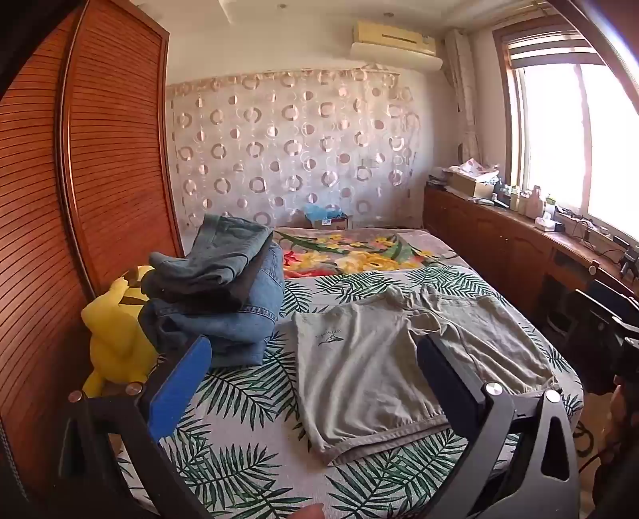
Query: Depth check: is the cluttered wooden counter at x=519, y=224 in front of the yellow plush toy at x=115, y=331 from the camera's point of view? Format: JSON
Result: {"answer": false}
